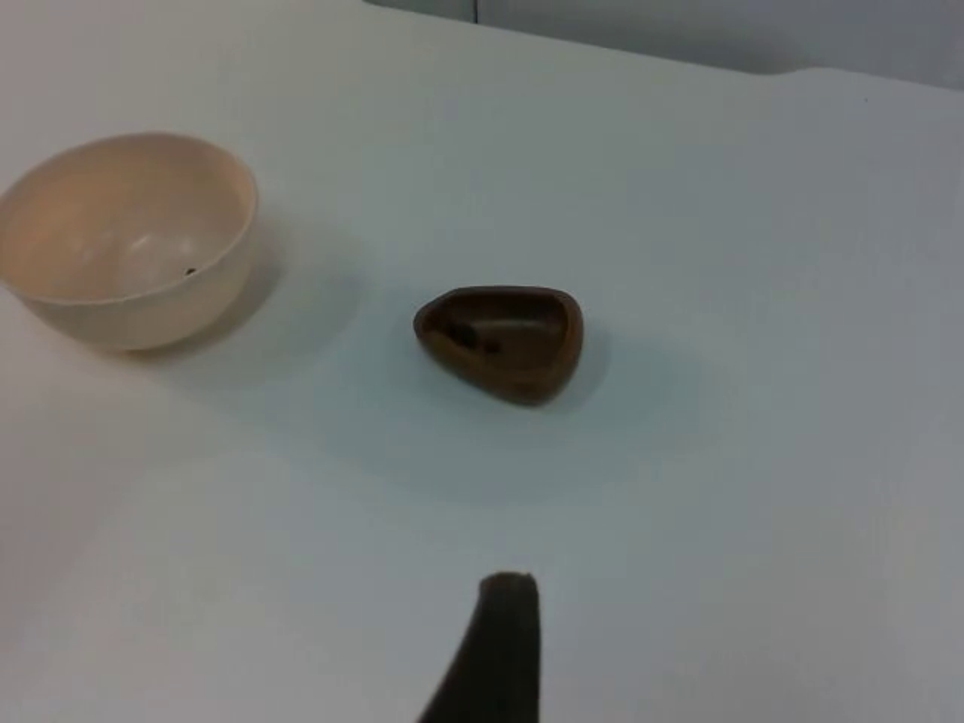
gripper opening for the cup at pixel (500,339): 8.6 centimetres
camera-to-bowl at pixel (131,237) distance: 56.8 centimetres
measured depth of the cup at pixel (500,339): 51.8 centimetres
